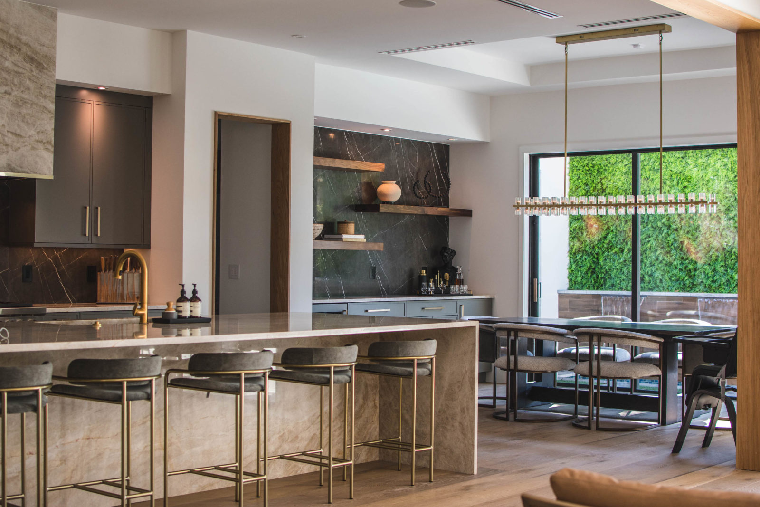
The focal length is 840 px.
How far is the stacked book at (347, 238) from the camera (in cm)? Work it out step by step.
Endpoints: (323, 237), (365, 238)
Real size ≈ 37.6 cm
Size in pixels = sqrt((365 - 323)^2 + (238 - 237)^2) = 42 px
Distance = focal length * real size / size in pixels = 840 * 37.6 / 42 = 752.0 cm
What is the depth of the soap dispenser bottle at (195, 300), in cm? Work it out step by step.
Endpoints: (195, 283), (195, 317)
Real size ≈ 17.8 cm
Size in pixels = 317 - 283 = 34 px
Distance = focal length * real size / size in pixels = 840 * 17.8 / 34 = 439.8 cm
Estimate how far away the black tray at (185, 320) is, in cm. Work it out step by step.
Endpoints: (152, 321), (211, 319)
Real size ≈ 30.9 cm
Size in pixels = sqrt((211 - 152)^2 + (321 - 319)^2) = 59 px
Distance = focal length * real size / size in pixels = 840 * 30.9 / 59 = 439.9 cm
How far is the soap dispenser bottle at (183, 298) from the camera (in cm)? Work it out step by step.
Endpoints: (183, 283), (182, 318)
Real size ≈ 17.9 cm
Size in pixels = sqrt((183 - 182)^2 + (318 - 283)^2) = 35 px
Distance = focal length * real size / size in pixels = 840 * 17.9 / 35 = 429.6 cm
